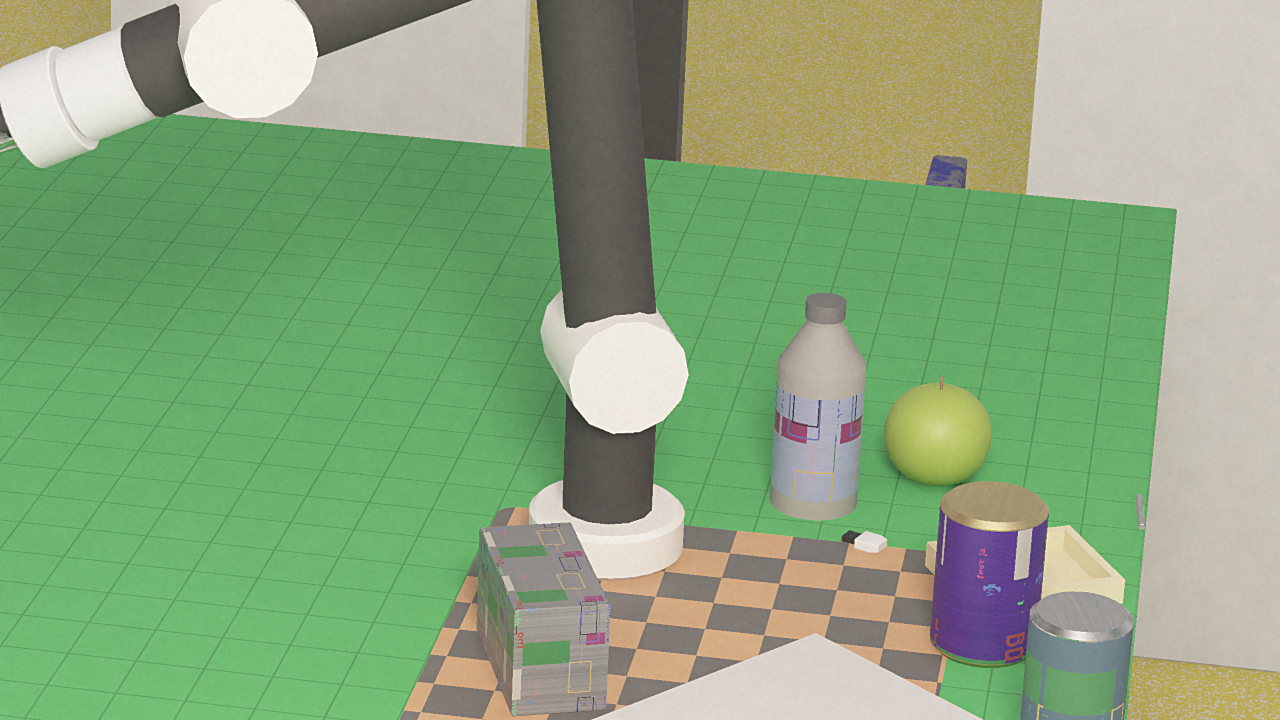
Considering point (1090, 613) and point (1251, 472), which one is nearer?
point (1090, 613)

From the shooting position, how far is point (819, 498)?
9.208ft

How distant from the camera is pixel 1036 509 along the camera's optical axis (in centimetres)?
258.4

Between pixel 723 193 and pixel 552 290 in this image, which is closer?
pixel 552 290

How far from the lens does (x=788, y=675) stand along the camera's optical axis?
2525 millimetres

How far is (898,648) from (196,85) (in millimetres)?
627

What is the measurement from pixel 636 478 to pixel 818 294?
0.677 ft

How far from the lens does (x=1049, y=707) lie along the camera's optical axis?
95.00 inches

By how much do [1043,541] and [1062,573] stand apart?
0.160 meters

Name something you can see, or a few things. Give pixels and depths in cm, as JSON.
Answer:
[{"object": "box", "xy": [542, 619], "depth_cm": 248.9}, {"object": "can", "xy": [987, 572], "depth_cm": 257.3}]

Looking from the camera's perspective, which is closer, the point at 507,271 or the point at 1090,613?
the point at 1090,613

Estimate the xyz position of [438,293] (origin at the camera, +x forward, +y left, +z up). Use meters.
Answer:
(3.195, 0.169, 0.056)

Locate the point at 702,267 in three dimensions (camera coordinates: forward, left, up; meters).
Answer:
(3.275, -0.054, 0.079)

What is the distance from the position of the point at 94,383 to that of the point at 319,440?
8.10 inches

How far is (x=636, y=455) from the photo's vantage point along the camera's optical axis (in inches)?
106.15

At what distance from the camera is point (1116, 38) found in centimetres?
413.6

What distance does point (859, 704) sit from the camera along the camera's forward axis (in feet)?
8.173

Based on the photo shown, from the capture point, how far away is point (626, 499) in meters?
2.705
